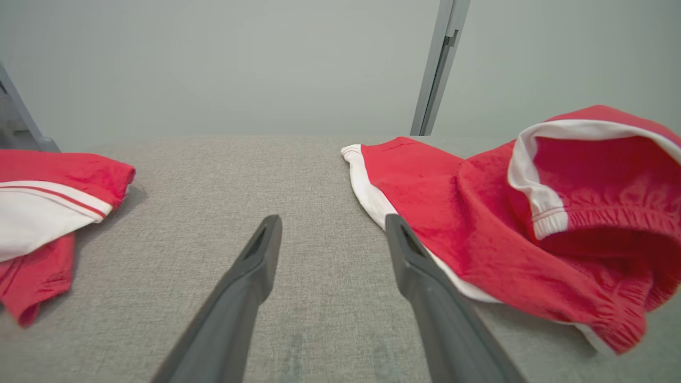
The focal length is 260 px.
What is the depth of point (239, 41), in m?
0.549
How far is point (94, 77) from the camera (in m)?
0.553
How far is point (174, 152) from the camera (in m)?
0.327
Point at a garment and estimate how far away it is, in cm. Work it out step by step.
Position in the image: (542, 218)
Edge pixels: (478, 299), (548, 120)
Apparent size = √((548 − 478)² + (299 − 120)²) = 192 px
Real size ≈ 13.5 cm
Depth = focal length × real size ÷ apparent size = 260 × 13.5 ÷ 192 = 18.3 cm
